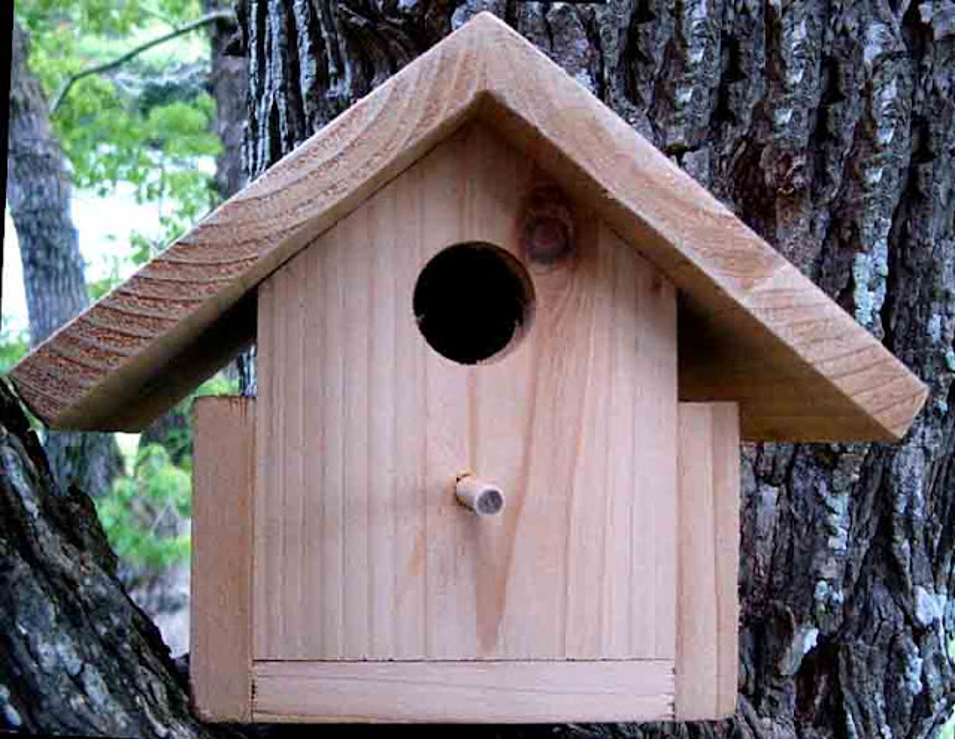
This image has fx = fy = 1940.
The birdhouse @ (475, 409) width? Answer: In reality, the birdhouse @ (475, 409) is 264 mm wide.
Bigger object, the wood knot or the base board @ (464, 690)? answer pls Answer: Looking at the wood knot and the base board @ (464, 690), the one that is larger in reality is the base board.
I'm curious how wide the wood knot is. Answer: The wood knot has a width of 16 mm.
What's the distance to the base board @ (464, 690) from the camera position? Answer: The distance between the lens and the base board @ (464, 690) is 588 mm.
